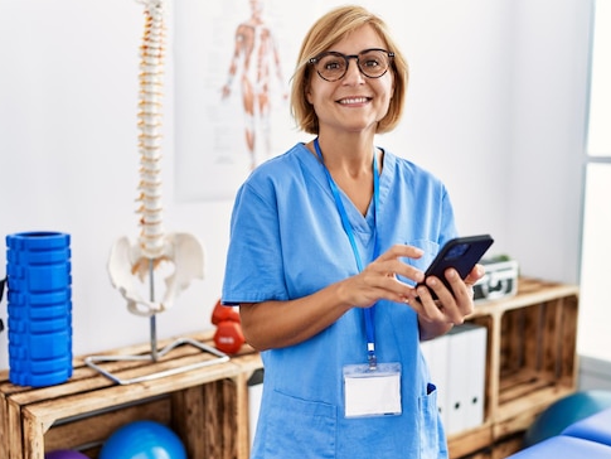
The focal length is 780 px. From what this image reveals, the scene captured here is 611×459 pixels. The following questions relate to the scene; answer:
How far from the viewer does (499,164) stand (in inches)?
143

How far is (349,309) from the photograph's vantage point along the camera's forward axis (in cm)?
126

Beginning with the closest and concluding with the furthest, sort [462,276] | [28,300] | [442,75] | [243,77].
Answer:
[462,276] → [28,300] → [243,77] → [442,75]

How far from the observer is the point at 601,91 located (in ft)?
11.0

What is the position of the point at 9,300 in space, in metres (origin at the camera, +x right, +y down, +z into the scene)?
(-0.78, 0.19, 2.07)

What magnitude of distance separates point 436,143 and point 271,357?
2139 mm

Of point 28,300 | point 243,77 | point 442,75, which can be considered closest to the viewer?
point 28,300

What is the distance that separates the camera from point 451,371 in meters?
2.90

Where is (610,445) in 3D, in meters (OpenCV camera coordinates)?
(0.78, 0.56, 1.98)

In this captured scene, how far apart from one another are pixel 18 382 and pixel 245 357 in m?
0.64

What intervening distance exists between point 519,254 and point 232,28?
6.02 ft

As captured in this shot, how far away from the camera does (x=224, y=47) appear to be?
2602 mm

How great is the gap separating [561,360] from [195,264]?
1.93 meters

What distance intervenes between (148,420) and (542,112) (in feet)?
7.27

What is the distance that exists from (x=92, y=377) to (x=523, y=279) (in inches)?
85.3

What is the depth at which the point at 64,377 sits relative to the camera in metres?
2.11

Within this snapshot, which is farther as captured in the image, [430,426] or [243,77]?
[243,77]

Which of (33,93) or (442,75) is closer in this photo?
(33,93)

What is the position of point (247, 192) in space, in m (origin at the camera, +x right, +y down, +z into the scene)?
(-0.10, -0.06, 1.33)

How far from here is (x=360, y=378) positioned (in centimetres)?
130

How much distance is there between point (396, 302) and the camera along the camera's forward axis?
4.06ft

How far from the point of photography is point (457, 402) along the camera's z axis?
9.65 feet

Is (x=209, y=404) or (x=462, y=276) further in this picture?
(x=209, y=404)
